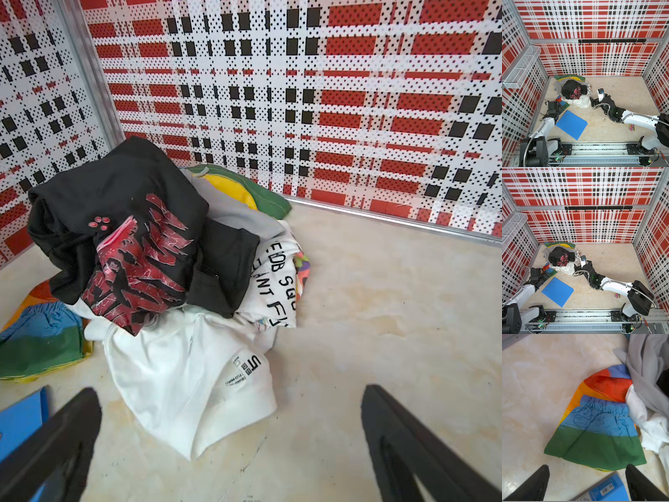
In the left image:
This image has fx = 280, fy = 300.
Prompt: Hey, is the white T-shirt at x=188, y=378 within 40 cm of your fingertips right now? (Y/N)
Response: Y

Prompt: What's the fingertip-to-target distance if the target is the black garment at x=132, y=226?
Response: roughly 192 mm

